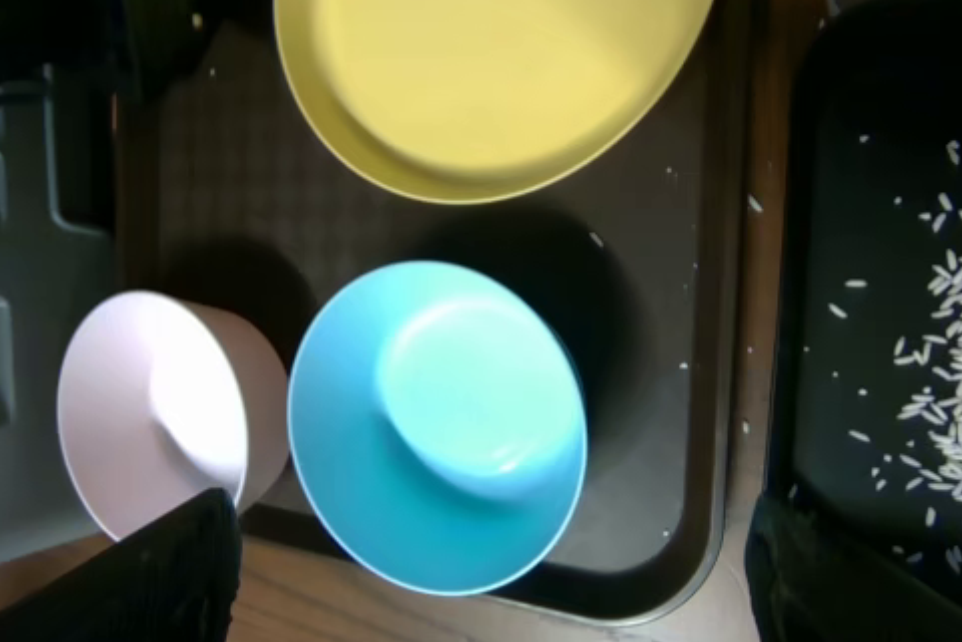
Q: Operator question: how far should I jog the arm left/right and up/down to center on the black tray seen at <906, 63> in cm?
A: right 13.8, up 5.7
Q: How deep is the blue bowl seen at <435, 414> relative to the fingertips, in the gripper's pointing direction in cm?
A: 16.5
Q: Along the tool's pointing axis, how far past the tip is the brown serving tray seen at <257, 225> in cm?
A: 23.3
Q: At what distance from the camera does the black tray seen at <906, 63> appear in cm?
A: 21.2
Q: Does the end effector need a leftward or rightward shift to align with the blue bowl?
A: left
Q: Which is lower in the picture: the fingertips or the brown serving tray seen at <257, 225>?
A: the fingertips
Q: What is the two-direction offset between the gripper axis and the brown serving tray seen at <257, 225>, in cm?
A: left 11.3, down 2.3
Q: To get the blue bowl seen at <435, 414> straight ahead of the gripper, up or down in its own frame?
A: down
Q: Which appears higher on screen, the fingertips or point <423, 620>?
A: the fingertips
